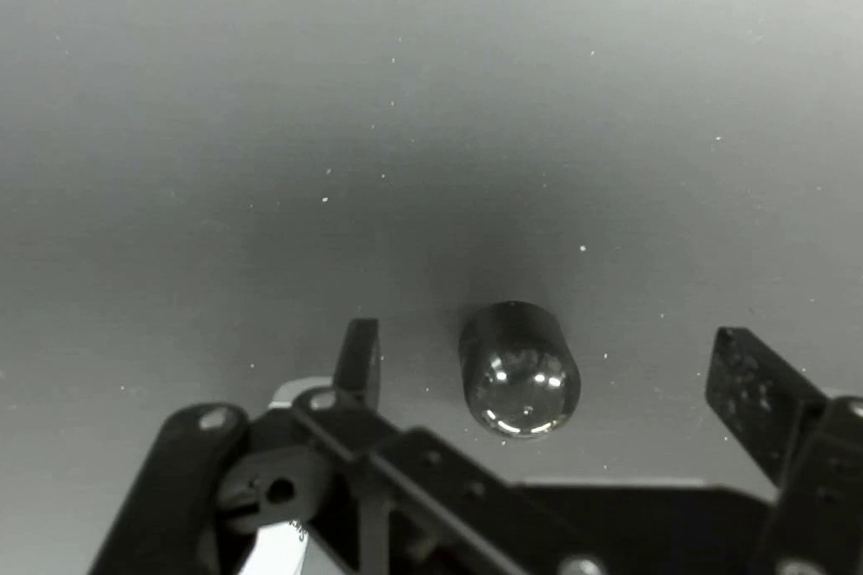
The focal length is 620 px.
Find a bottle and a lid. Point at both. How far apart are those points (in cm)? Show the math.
Bottle: pixel (279, 549), depth ≈ 27.7 cm
Lid: pixel (520, 371), depth ≈ 26.1 cm
Offset across the image ≈ 13.4 cm
Depth offset = 27.7 − 26.1 = 1.6 cm
Total distance = √(offset across the image² + depth offset²) = √(13.4² + 1.6²) = 13.5 cm
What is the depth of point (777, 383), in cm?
12.9
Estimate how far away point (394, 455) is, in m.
0.092
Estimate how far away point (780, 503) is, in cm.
8.0
